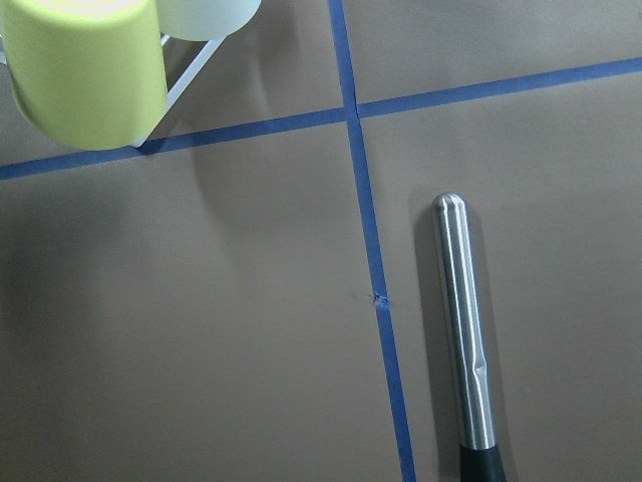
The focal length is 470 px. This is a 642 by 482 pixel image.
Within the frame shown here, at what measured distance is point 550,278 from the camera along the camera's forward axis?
330 mm

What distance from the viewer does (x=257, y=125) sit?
0.331 meters

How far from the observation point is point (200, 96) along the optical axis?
331 mm

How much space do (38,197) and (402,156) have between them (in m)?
0.264

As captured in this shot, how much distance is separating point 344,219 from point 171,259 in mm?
128

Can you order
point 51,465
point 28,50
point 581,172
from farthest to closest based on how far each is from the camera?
point 51,465, point 581,172, point 28,50

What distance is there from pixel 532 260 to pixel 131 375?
300 mm

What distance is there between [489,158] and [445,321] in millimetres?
119

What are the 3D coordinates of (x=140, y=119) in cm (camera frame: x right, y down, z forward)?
(-9.3, -6.3, 24.0)

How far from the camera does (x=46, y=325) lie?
342 mm

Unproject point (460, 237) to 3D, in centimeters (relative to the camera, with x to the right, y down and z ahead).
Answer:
(9.5, -0.4, 31.9)

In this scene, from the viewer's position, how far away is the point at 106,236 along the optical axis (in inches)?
13.28

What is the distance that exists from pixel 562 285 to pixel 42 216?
37.6 centimetres

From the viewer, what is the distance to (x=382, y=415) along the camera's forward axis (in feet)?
1.109

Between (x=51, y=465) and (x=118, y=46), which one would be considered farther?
(x=51, y=465)

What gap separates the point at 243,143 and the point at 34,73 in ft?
0.491

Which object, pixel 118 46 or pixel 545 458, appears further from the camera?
pixel 545 458

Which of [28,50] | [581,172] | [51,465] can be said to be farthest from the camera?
[51,465]

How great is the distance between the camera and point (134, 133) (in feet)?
0.796

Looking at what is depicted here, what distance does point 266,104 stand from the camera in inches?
12.99

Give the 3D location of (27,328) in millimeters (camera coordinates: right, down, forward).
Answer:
(-216, 63, 342)

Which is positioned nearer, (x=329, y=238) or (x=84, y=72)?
(x=84, y=72)

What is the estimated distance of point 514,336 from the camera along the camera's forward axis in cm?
33.3
